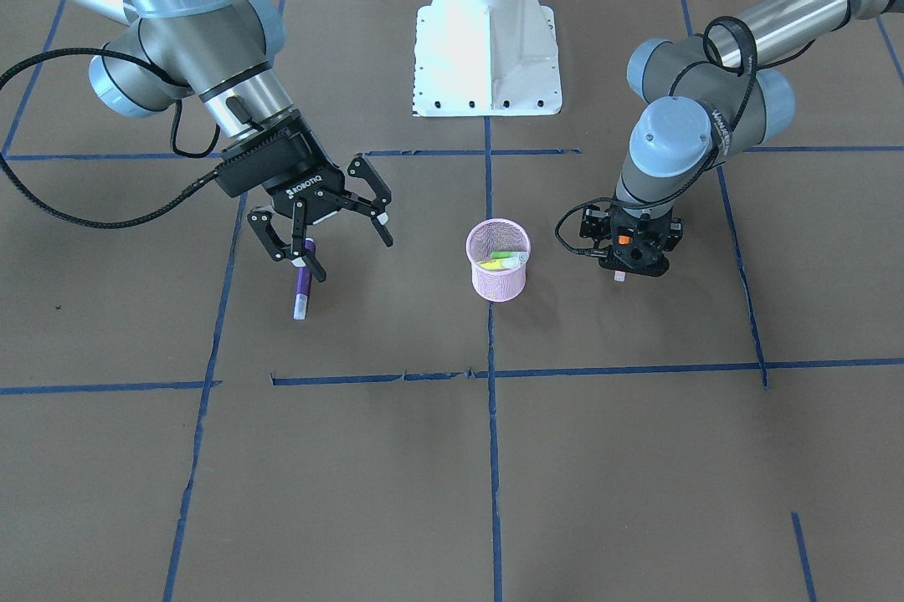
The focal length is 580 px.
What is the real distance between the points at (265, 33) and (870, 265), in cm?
93.5
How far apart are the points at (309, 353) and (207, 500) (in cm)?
22.7
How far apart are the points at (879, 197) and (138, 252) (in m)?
1.213
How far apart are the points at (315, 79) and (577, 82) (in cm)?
47.9
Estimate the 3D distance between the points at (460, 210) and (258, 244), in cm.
32.0
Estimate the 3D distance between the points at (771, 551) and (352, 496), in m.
0.550
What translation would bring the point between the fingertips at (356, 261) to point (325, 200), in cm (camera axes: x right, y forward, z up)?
-1.8, -5.4, 6.1
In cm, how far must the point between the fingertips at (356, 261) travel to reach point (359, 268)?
23.0
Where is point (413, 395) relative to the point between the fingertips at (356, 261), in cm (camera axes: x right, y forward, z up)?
3.6, 14.4, -17.8
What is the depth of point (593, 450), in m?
0.796
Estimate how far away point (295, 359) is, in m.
0.837
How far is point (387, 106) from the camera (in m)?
1.023
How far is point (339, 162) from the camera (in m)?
0.975
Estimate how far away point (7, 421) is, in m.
0.779
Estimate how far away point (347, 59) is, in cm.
107.1
